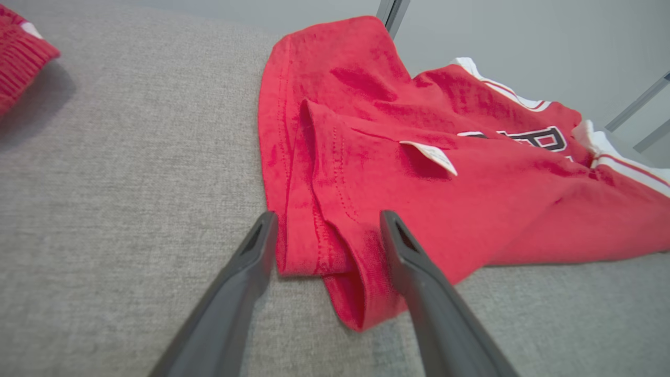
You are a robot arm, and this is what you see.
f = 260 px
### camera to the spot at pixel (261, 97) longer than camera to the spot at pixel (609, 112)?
no

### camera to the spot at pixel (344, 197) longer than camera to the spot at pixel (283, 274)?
yes

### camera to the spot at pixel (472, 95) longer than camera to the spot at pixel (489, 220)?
yes

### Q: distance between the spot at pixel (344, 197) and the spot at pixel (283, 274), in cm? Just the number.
4.3

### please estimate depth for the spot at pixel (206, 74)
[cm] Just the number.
17.3

